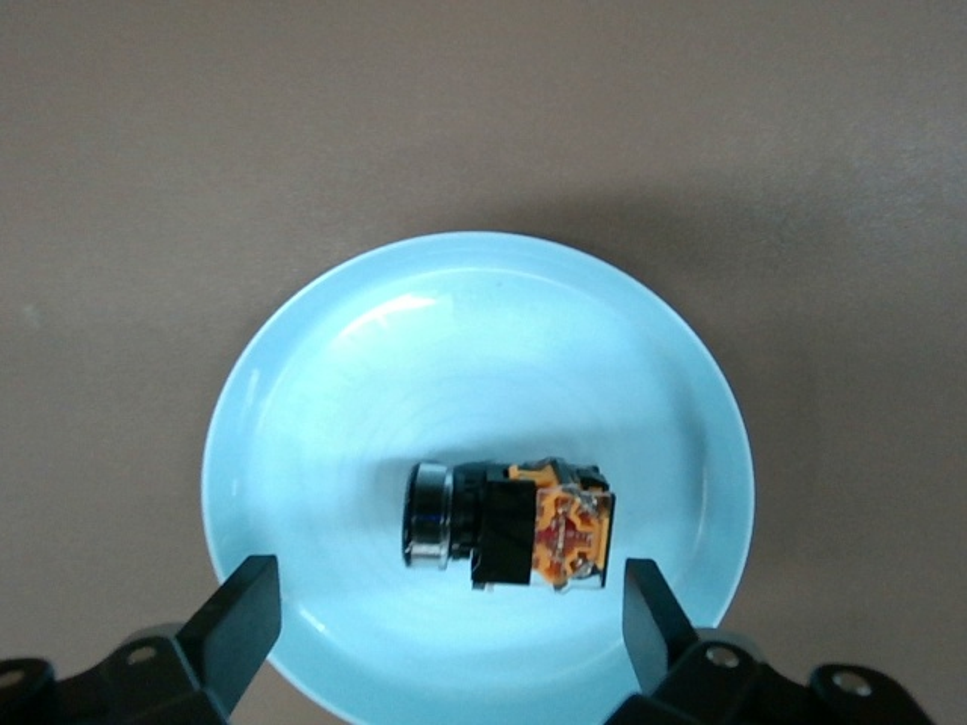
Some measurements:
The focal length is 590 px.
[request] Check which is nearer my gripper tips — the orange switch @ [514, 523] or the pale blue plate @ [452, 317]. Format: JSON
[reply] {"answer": "orange switch"}
